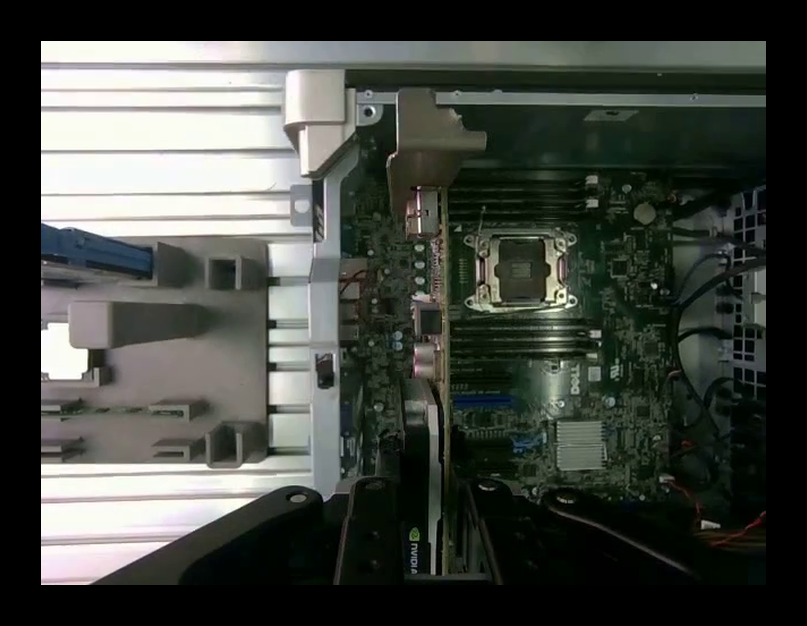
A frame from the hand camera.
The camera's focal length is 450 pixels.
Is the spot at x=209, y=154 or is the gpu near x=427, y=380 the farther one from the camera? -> the spot at x=209, y=154
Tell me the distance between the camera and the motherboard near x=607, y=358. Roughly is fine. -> approximately 41cm
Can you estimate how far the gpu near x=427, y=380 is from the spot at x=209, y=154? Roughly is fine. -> approximately 36cm
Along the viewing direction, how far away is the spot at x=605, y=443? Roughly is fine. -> approximately 40cm
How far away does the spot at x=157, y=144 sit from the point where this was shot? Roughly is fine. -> approximately 41cm
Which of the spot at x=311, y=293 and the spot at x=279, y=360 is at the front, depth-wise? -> the spot at x=311, y=293
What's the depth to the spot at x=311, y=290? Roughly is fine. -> approximately 25cm
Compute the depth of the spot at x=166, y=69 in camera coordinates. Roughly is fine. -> approximately 41cm
